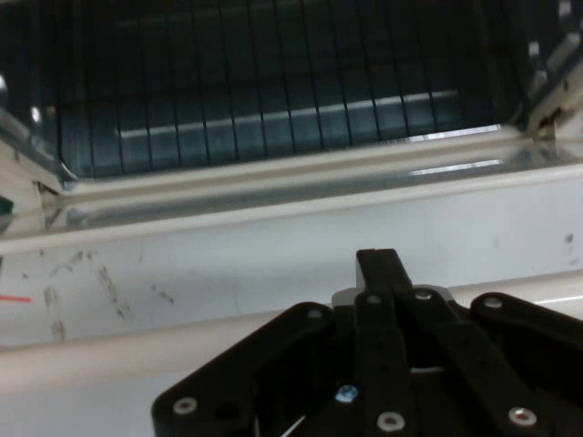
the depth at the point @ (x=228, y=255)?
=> 18.3 inches.
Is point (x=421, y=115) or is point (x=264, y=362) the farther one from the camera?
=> Point (x=421, y=115) is the more distant one.
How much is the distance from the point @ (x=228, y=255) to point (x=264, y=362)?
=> Best guess: 13.6 inches.
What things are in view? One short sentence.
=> A black gripper with screws, a scuffed white surface with a pale rim, and a dark compartment with a wire rack.
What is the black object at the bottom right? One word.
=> Gripper
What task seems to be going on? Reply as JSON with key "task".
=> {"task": "unclear; the gripper is held near an open, dark compartment with a rack"}
